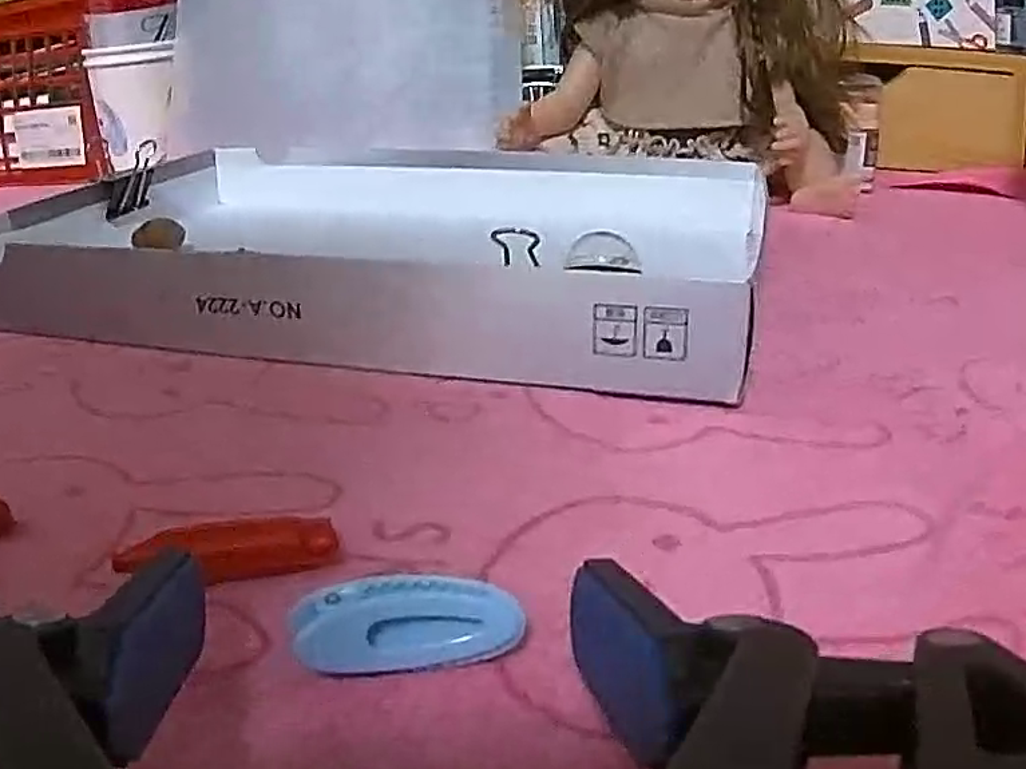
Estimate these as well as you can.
Along its longest axis, the blue oval toothed clip seen at 367,623 measures 1.7 inches.
The blue oval toothed clip seen at 367,623 sits 6.8 inches from the camera.
